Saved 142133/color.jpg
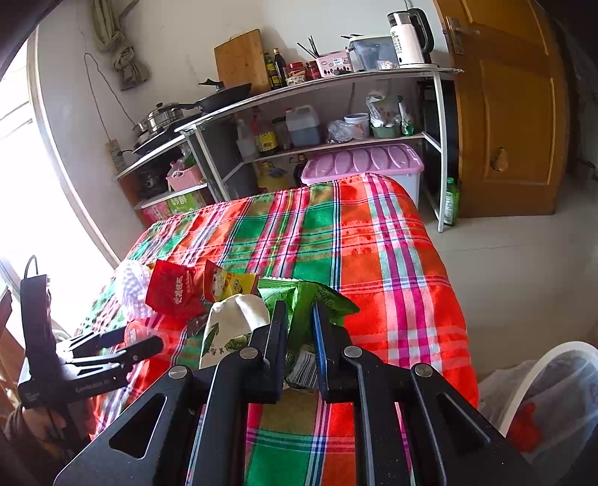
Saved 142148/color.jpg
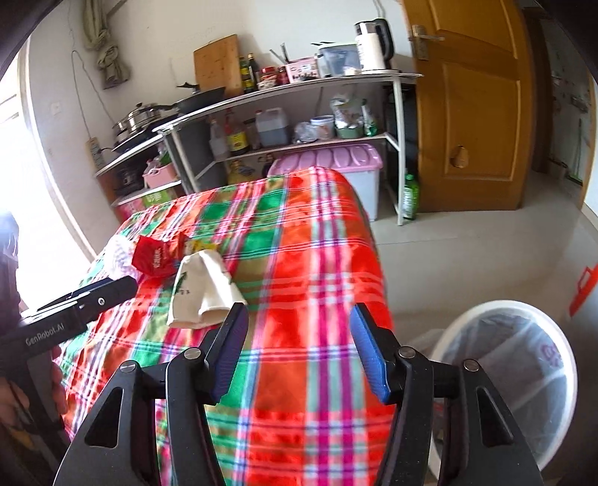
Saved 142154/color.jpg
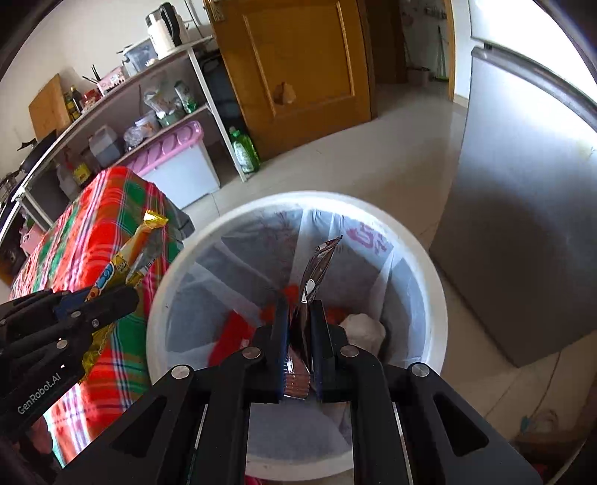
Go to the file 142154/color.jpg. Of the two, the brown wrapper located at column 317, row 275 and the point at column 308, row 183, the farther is the point at column 308, row 183.
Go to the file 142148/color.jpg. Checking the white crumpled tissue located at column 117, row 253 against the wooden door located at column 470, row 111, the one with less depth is the white crumpled tissue.
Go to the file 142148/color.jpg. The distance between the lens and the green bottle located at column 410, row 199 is 100.6 cm.
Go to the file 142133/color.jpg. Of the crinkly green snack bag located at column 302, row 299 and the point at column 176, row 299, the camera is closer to the crinkly green snack bag located at column 302, row 299.
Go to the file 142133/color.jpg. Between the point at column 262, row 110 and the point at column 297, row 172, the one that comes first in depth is the point at column 262, row 110.
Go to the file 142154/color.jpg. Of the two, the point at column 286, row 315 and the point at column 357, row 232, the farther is the point at column 357, row 232.
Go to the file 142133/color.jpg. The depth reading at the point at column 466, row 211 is 92.1 cm.
